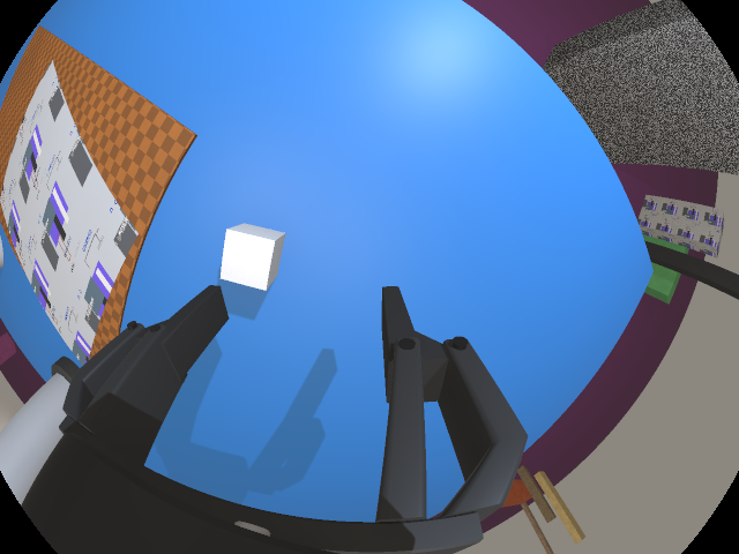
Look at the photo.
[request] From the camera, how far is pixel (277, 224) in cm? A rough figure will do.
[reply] 14 centimetres
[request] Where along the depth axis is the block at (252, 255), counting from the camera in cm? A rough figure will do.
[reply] 12 centimetres
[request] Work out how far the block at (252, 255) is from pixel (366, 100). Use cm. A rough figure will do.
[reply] 11 centimetres
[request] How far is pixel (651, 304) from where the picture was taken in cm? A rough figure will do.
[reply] 125 centimetres
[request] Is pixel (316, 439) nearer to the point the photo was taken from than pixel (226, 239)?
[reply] no
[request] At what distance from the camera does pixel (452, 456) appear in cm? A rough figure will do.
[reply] 24 centimetres
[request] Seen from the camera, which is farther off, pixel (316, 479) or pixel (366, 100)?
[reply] pixel (316, 479)
